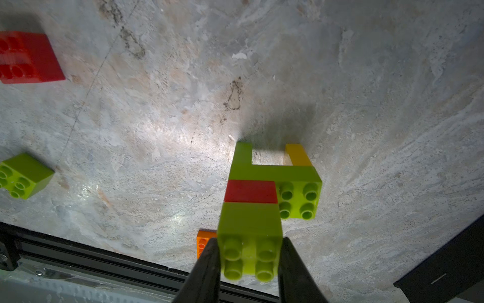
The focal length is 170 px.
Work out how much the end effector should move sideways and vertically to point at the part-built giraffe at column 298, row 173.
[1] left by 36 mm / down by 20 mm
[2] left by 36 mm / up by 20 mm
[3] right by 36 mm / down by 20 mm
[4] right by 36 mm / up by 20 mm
[4]
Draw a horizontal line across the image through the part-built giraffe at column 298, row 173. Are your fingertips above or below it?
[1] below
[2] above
[1]
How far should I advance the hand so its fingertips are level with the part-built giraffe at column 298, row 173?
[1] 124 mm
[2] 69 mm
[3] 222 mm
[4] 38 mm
[4]
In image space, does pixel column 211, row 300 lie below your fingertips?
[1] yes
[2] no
[1]
